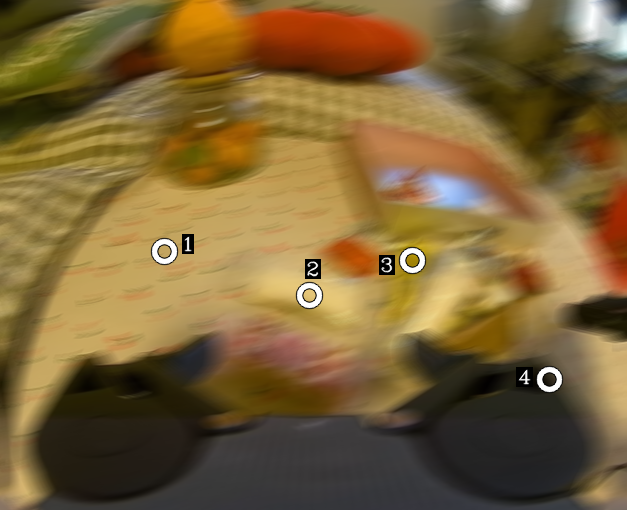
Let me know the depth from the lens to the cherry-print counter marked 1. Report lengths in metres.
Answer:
0.247m
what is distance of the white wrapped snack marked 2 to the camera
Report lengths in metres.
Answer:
0.214m
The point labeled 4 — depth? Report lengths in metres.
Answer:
0.062m
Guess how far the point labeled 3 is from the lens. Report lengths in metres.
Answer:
0.246m
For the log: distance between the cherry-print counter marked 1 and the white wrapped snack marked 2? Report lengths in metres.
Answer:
0.143m
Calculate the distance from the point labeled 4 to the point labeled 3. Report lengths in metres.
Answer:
0.189m
